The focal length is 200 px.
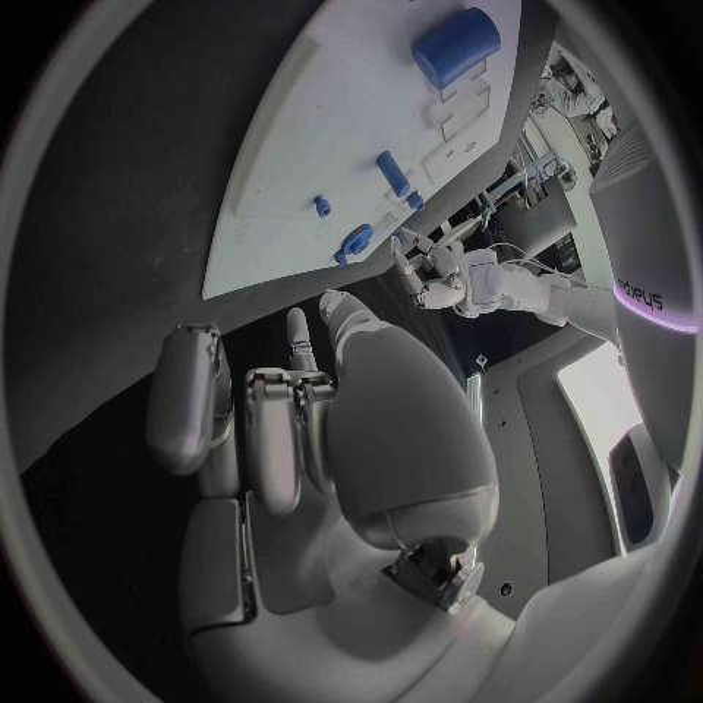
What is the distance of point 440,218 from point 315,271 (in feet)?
1.598

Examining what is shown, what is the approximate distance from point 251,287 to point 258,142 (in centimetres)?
18.6

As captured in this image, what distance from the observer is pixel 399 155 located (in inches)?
6.85

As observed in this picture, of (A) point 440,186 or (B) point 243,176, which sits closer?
(B) point 243,176

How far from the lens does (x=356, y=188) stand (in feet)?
0.593

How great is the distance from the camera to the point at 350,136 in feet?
0.365

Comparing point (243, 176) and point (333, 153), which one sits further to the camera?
point (333, 153)

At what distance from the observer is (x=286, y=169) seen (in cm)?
10.6

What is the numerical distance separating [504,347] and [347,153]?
3681 mm

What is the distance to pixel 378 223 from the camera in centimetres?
32.3

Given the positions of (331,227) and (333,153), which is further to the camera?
(331,227)

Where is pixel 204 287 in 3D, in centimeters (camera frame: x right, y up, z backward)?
(-14.7, 5.3, -16.9)

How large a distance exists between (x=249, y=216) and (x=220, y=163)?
3.8cm

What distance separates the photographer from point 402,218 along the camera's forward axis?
0.369 meters

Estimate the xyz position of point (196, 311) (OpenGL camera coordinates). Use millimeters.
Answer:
(-179, 38, -194)

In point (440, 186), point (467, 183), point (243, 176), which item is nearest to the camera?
point (243, 176)

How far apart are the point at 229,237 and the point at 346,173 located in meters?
0.112

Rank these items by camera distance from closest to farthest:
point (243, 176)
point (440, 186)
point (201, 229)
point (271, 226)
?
point (243, 176) → point (201, 229) → point (271, 226) → point (440, 186)

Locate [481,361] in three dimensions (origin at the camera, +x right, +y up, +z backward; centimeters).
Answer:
(229.6, -13.6, -289.6)

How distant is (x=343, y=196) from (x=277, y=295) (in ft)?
0.638

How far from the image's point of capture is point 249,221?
142 millimetres

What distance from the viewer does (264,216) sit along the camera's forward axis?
0.131m

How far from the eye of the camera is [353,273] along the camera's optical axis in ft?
1.752
